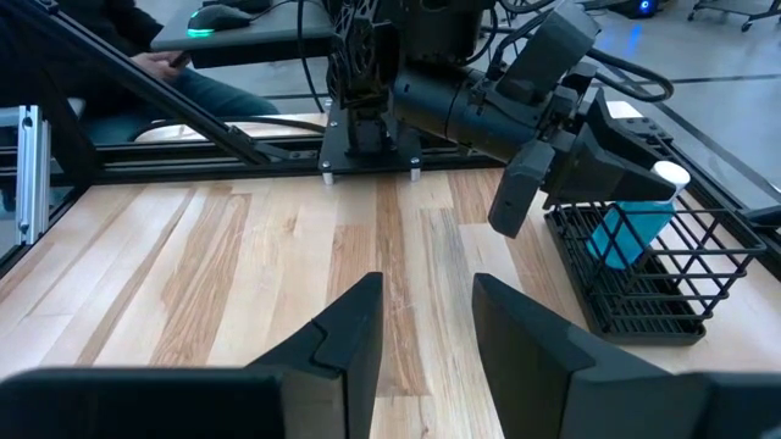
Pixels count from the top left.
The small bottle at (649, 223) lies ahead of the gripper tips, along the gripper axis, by 18.8 cm.
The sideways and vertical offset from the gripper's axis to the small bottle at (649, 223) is 19.0 cm to the right and 5.4 cm down.
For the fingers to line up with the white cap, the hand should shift 18.3 cm to the right.
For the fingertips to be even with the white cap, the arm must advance 16.9 cm.
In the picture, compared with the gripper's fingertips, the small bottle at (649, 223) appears higher.
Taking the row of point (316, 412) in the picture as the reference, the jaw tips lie above it.
